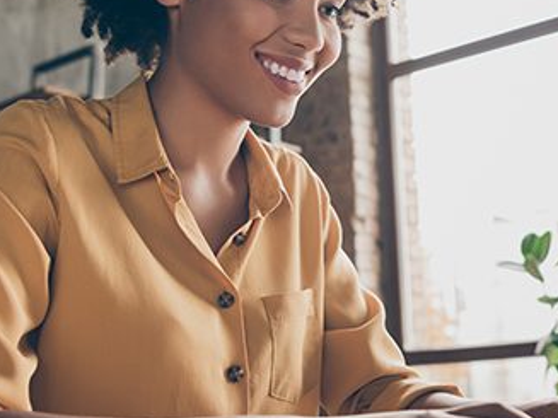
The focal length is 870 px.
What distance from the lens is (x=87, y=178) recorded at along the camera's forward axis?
1.17m

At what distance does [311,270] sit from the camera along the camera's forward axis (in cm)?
141

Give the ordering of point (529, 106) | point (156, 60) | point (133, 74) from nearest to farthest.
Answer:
1. point (156, 60)
2. point (529, 106)
3. point (133, 74)

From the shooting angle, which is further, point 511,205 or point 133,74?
point 133,74

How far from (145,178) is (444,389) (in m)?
0.51

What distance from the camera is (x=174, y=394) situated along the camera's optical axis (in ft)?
3.69

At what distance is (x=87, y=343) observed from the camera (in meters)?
1.11

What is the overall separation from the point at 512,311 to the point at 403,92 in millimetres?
1238

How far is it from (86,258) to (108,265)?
29 mm

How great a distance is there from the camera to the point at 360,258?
401 cm

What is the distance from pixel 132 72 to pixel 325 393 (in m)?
3.74

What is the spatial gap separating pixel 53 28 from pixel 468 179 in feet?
7.76

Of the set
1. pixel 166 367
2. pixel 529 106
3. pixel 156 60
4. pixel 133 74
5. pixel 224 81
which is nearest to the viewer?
pixel 166 367

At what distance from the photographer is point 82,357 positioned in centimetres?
111

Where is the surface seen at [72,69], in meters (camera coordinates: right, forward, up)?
(-1.03, 4.61, 0.71)

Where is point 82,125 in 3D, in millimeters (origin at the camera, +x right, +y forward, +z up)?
(-266, 1247, 115)

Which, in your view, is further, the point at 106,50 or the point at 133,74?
the point at 133,74

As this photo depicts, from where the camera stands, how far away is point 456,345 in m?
3.82

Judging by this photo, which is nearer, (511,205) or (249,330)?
(249,330)

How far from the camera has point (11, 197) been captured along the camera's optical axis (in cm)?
107

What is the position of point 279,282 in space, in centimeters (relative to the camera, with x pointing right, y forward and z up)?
(0, 131, -11)

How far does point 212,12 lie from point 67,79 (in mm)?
3411

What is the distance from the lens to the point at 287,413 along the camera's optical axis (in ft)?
4.22
